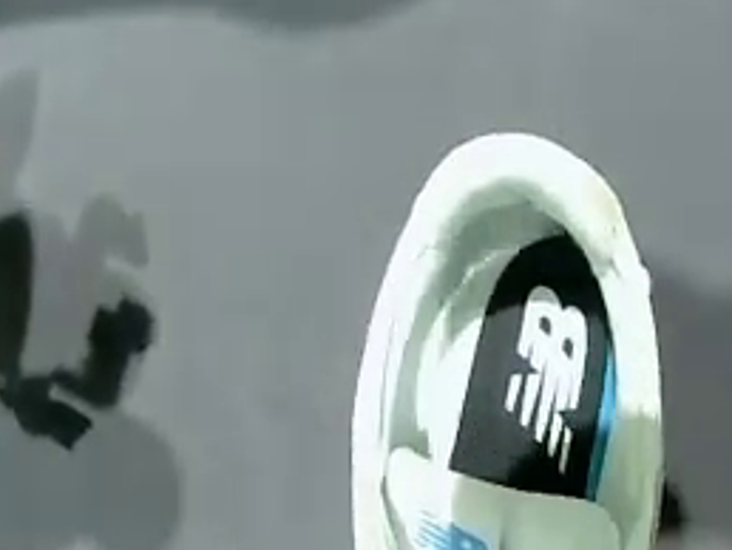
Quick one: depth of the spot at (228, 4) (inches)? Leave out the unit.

13.1

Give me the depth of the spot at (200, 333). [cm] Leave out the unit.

28.4

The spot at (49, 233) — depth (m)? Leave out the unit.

0.335

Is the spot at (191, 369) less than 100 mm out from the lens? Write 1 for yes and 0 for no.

0

